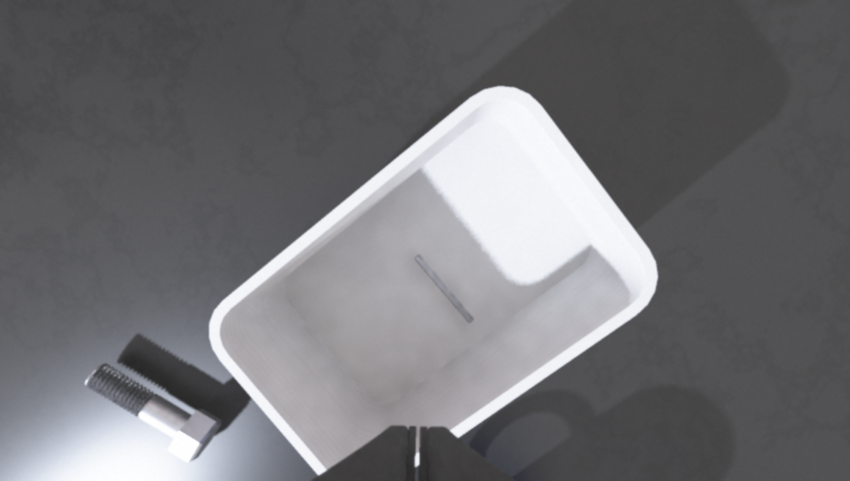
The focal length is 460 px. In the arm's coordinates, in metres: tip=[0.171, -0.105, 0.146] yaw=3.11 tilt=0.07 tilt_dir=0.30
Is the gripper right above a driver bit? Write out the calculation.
Driver bit: pixel (444, 289)
Spot straight below the gripper: (438, 298)
Gap right in the image ≈ 0.003 m
Gap up in the image ≈ 0.007 m
Image right, in the arm's axes = (cos(yaw), sin(yaw)) = (cos(3.11), sin(3.11)) = (-1.000, 0.032)
Image up, in the arm's axes = (-sin(yaw), cos(yaw)) = (-0.032, -1.000)
Move = gap right · image right + gap up · image up = 0.003 · (-1.000, 0.032) + 0.007 · (-0.032, -1.000) = (-0.003, -0.007) m
Goal = tip + move = (0.171, -0.105) + (-0.003, -0.007) = (0.168, -0.112) m
Distance to move = √((-0.003)² + (-0.007)²) = 0.008 m
Lined up (within 0.02 m)? 0.008 < 0.02, so yes
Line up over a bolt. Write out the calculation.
Bolt: pixel (156, 412)
Spot straight below the gripper: (438, 298)
Gap right in the image ≈ -0.162 m
Gap up in the image ≈ -0.072 m
Image right, in the arm's axes = (cos(yaw), sin(yaw)) = (cos(3.11), sin(3.11)) = (-1.000, 0.032)
Image up, in the arm's axes = (-sin(yaw), cos(yaw)) = (-0.032, -1.000)
Move = gap right · image right + gap up · image up = -0.162 · (-1.000, 0.032) + (-0.072) · (-0.032, -1.000) = (0.164, 0.067) m
Goal = tip + move = (0.171, -0.105) + (0.164, 0.067) = (0.335, -0.038) m
Distance to move = √(0.164² + 0.067²) = 0.177 m
Lined up before moving (within 0.02 m)? 0.177 ≥ 0.02, so no
